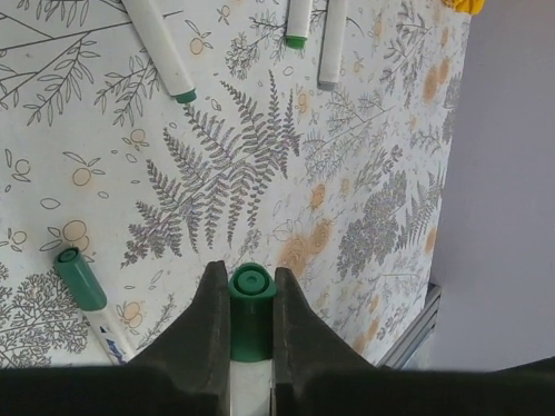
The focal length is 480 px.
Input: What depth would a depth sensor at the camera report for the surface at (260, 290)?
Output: about 0.120 metres
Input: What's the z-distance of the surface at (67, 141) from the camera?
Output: about 0.195 metres
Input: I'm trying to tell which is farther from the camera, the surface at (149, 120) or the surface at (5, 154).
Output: the surface at (149, 120)
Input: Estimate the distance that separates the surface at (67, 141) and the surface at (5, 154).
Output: about 0.026 metres
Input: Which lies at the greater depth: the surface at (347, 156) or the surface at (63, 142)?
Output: the surface at (347, 156)
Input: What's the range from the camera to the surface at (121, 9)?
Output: about 0.201 metres
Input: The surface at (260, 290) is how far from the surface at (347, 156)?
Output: about 0.300 metres
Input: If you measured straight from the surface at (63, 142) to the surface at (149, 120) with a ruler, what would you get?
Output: about 0.045 metres
